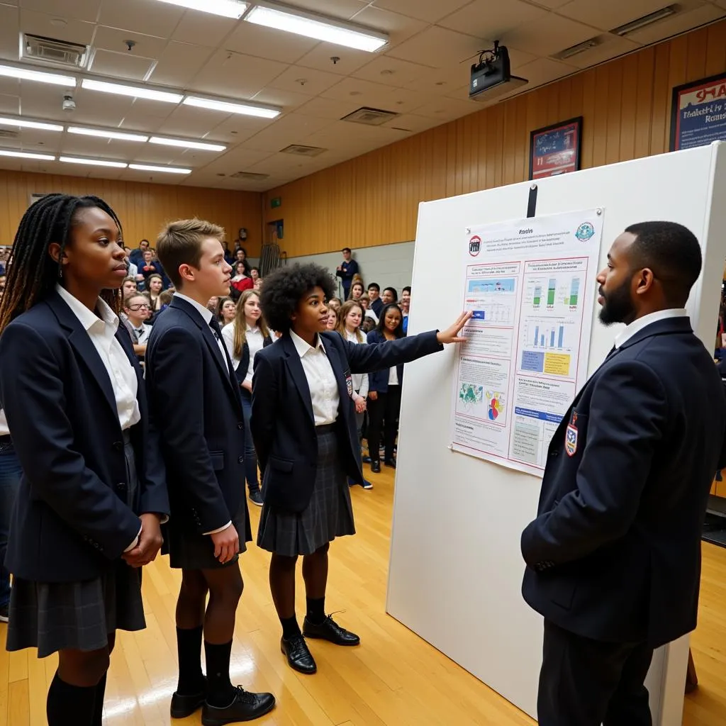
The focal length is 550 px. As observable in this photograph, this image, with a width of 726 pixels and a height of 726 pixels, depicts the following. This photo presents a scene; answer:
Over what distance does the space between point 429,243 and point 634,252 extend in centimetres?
127

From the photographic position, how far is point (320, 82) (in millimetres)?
6797

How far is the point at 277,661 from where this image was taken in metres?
2.36

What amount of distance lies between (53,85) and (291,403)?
6.93 meters

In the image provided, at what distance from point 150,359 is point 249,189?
12922 mm

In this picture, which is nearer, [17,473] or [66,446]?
[66,446]

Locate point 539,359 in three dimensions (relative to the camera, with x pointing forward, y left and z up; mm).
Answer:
(1973, -630, 11)

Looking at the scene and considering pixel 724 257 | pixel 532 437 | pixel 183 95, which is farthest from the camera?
pixel 183 95

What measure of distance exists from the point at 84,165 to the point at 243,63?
6445mm

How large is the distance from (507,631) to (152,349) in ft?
5.36

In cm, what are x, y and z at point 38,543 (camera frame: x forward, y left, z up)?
(132, 77, -43)

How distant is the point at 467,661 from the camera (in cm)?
227

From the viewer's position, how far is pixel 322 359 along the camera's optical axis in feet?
7.65

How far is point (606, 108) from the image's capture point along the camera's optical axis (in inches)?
247

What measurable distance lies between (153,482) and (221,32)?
5.41 m

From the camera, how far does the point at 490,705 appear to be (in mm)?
2088

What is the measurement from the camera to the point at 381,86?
6945mm

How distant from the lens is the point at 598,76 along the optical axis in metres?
6.32

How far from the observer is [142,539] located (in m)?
1.45

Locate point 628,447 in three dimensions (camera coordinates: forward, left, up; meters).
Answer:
(1.16, -0.56, -0.18)

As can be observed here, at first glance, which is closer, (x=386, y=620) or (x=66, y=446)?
(x=66, y=446)

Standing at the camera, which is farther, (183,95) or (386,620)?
(183,95)

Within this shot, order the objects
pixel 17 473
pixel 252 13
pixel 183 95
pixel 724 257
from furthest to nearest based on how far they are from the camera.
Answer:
1. pixel 183 95
2. pixel 252 13
3. pixel 17 473
4. pixel 724 257
